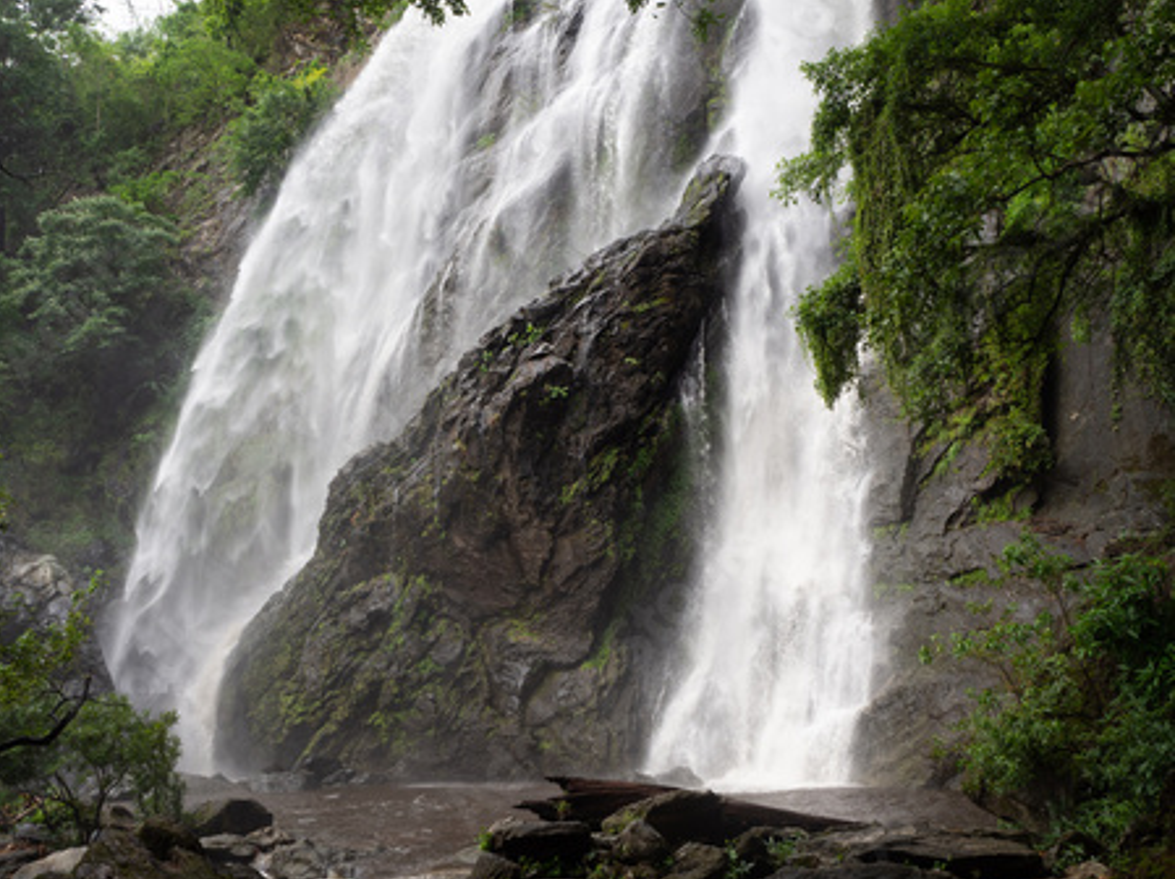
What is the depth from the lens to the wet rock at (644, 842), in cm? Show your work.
Edge pixels: (611, 847), (668, 847)
Actual span parallel to the image plane ≈ 38.7 cm
Span in pixels = 668 - 611 = 57 px
Focal length ≈ 850 px
Distance from the camera = focal length × actual span / span in pixels = 850 × 38.7 / 57 = 577.1 cm
